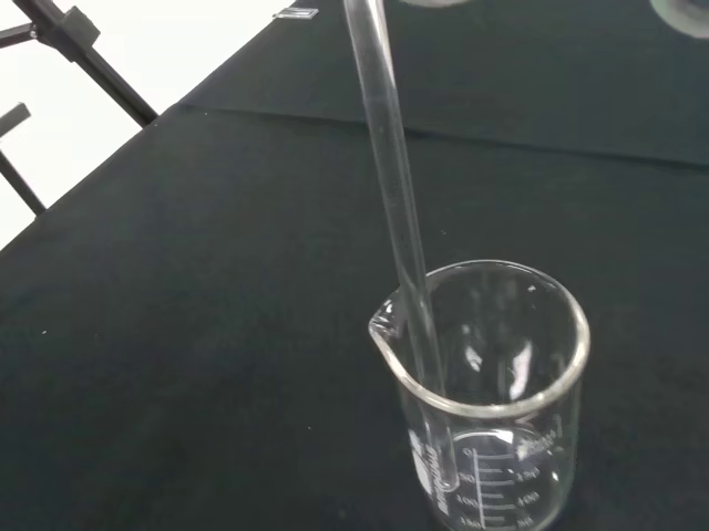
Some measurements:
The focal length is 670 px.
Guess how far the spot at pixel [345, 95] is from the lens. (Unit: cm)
Estimated at 55.1 centimetres.
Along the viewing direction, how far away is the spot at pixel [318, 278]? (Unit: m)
Depth: 0.398 metres.
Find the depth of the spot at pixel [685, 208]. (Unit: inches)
Somewhere near 15.2 inches.
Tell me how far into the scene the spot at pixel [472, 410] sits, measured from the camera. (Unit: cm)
The spot at pixel [472, 410] sits about 20.5 centimetres away.
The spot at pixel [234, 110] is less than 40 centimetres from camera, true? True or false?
false
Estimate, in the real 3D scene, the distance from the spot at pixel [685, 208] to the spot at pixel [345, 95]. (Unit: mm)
Around 277 millimetres.
